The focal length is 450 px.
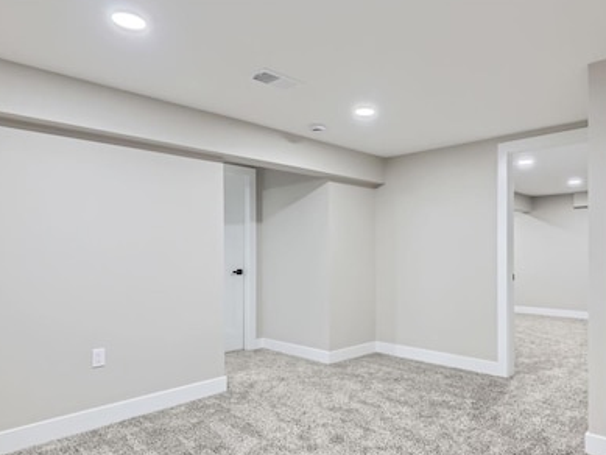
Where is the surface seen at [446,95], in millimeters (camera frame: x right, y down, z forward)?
(999, -902, 3072)

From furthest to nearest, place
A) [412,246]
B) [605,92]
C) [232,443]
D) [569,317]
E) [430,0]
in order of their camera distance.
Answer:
[569,317] > [412,246] > [232,443] > [605,92] > [430,0]

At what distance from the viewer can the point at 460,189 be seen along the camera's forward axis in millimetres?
4339

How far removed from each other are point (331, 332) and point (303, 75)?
2.70 m

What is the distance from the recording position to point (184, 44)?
254 cm

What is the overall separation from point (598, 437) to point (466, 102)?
7.59 ft

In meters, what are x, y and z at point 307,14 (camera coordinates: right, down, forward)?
(0.04, -0.96, 2.15)

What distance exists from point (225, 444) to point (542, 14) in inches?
112

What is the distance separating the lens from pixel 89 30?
245 centimetres

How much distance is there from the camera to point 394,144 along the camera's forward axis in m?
4.42

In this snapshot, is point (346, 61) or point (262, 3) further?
point (346, 61)

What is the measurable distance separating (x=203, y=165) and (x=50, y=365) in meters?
1.75

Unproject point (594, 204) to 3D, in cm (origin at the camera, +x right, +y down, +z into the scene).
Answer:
(164, -13, 233)

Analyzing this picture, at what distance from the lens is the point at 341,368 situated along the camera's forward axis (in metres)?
4.38

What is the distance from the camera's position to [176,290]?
11.9 ft

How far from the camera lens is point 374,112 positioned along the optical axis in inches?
138

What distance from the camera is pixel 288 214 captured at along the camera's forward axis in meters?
5.17

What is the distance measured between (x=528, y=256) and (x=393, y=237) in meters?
4.40

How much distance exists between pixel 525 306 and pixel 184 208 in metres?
6.77

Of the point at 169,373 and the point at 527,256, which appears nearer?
the point at 169,373

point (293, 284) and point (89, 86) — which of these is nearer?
point (89, 86)

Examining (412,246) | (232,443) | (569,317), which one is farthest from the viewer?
(569,317)

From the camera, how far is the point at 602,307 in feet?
7.41
